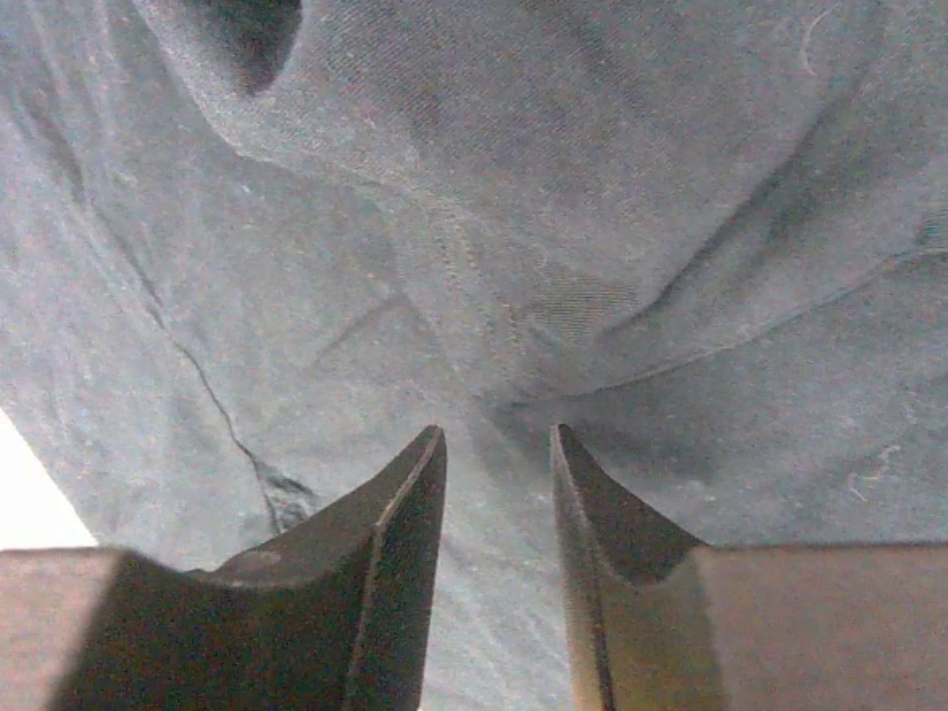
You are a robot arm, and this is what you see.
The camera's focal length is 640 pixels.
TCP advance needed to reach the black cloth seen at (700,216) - 0.013 meters.
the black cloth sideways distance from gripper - 0.038 meters to the right.
